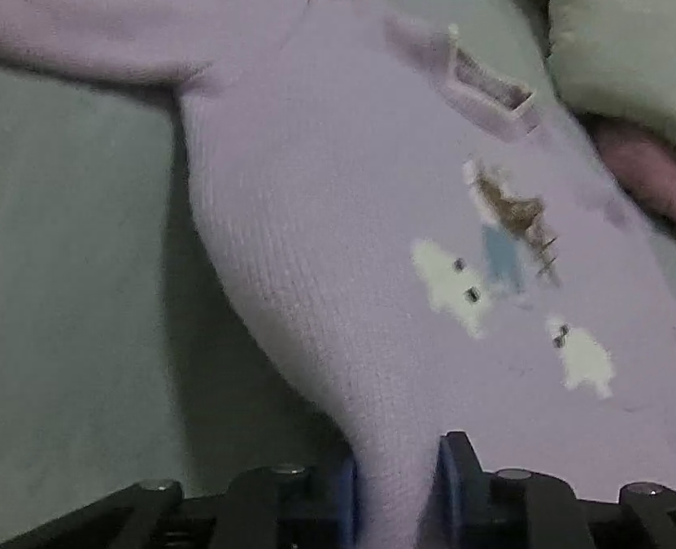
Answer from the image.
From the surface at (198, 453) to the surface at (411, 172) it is 22.0 cm.
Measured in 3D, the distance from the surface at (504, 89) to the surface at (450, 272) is 26.6 cm.
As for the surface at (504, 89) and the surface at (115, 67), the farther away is the surface at (504, 89).
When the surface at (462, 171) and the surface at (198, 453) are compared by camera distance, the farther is the surface at (462, 171).
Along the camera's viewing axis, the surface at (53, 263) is 19.6 cm out.
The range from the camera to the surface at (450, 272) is 32.0 cm.
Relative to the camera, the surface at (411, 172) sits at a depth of 35.5 cm.
